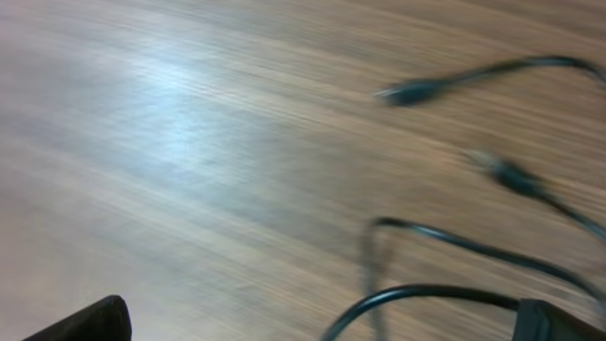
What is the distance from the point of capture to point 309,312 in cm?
19.8

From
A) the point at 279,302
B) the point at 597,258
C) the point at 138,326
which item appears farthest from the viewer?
the point at 138,326

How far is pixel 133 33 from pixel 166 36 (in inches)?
0.86

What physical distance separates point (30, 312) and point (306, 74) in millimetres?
213

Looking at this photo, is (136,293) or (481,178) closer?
(481,178)

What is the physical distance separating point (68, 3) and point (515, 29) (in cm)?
25.4

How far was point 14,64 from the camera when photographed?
0.265 m

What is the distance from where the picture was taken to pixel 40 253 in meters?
0.249

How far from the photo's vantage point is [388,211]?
190mm

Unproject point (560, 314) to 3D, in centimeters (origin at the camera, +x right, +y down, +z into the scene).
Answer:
(5.3, 3.0, 8.0)

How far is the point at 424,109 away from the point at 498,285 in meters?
0.086

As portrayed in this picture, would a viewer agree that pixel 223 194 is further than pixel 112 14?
No

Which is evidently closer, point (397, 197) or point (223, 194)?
point (397, 197)

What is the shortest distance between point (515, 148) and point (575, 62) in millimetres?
46

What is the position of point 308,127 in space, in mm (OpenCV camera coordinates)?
(3, -22, 205)

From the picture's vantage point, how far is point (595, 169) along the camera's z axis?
0.165 meters

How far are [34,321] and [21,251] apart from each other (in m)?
0.042

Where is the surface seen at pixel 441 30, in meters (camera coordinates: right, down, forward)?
(0.066, -0.066, 0.188)

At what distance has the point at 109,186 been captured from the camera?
0.779 feet

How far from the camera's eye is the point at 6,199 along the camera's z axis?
25.9 centimetres

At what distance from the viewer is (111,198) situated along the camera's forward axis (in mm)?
237

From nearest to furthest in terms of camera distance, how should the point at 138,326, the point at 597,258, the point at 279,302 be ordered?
the point at 597,258
the point at 279,302
the point at 138,326

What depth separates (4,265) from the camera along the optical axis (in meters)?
0.256
